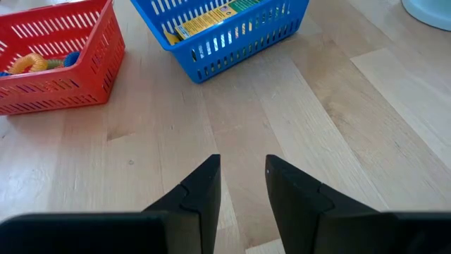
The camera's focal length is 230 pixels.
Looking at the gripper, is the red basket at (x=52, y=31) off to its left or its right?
left
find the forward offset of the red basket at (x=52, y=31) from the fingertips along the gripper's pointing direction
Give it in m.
~0.188 m
